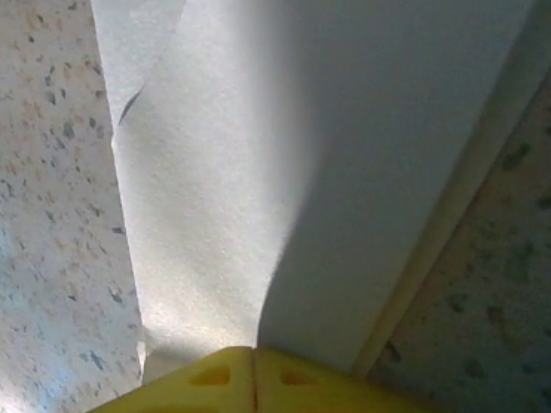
How far is the spot at pixel <204, 167> from where the picture was taken, in meters?
Answer:
0.084 metres
In the actual world, the spot at pixel <363, 241> is how far from the spot at pixel <150, 9>, in meters?
Answer:
0.043 metres
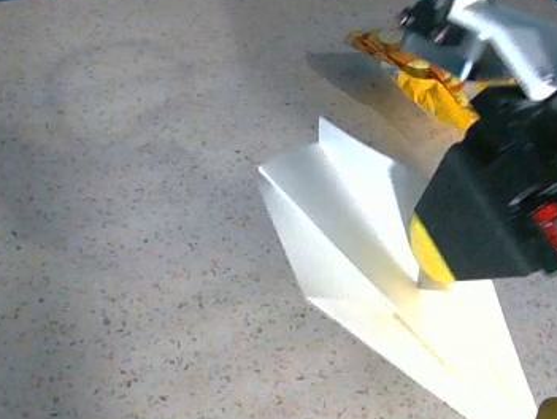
How far is the spot at pixel <419, 288> from where the picture was taken, in meters?
Answer:
0.297 metres
In the actual world, the spot at pixel <419, 288> is how far from the spot at pixel <200, 88>, in meters?
Answer:
0.278 metres
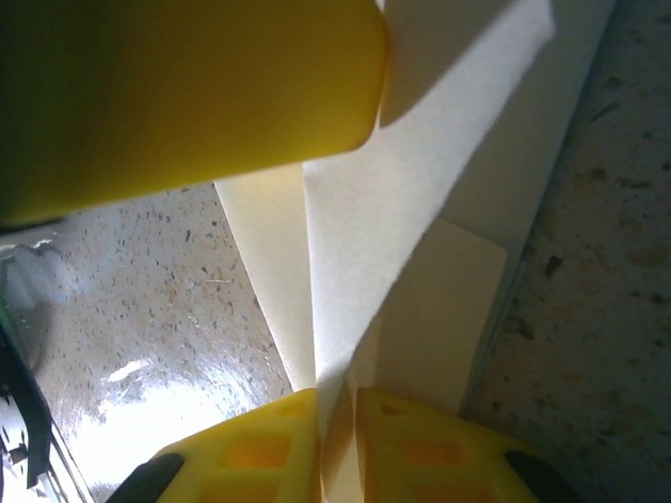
How far is the spot at pixel <518, 74> from where the picture was taken, in meters?
Answer:
0.065 metres
In the actual world, the spot at pixel <598, 410> is how far from the spot at pixel <286, 321>, in meters?
Answer:
0.069 metres
